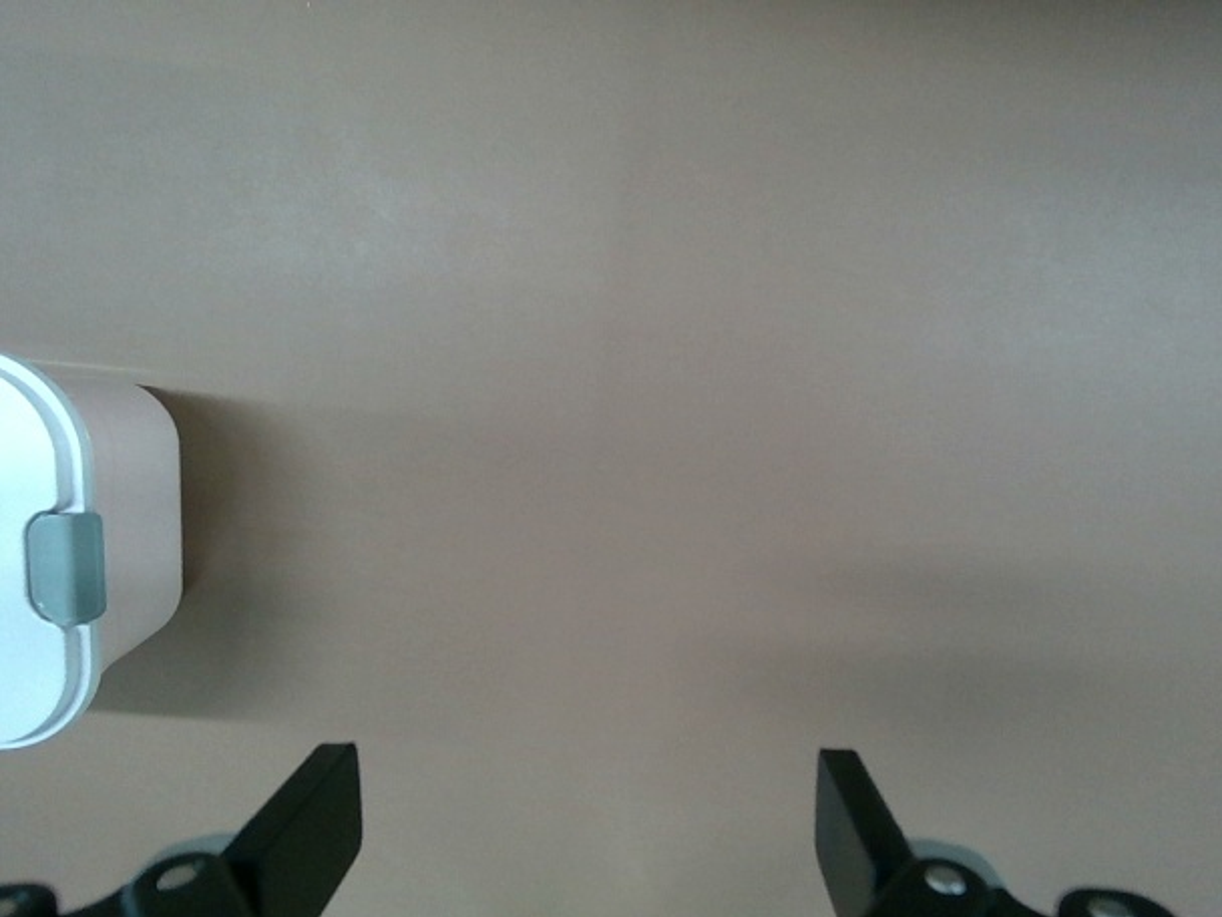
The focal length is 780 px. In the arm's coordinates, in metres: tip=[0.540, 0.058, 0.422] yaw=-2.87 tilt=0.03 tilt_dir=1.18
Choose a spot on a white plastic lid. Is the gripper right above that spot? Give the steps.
White plastic lid: pixel (51, 527)
Going straight down, the gripper lands at: (637, 487)
Gap right in the image ~ -0.324 m
Gap up in the image ~ 0.002 m
Image right, in the arm's axes = (cos(yaw), sin(yaw)) = (cos(-2.87), sin(-2.87)) = (-0.963, -0.268)
Image up, in the arm's axes = (-sin(yaw), cos(yaw)) = (0.268, -0.963)
Move = gap right * image right + gap up * image up = -0.324 * (-0.963, -0.268) + 0.002 * (0.268, -0.963) = (0.313, 0.085) m
Goal = tip + move = (0.540, 0.058) + (0.313, 0.085) = (0.853, 0.143) m
Length of the move = sqrt(0.313**2 + 0.085**2) = 0.324 m
Lined up (within 0.02 m)? 0.324 >= 0.02, so no
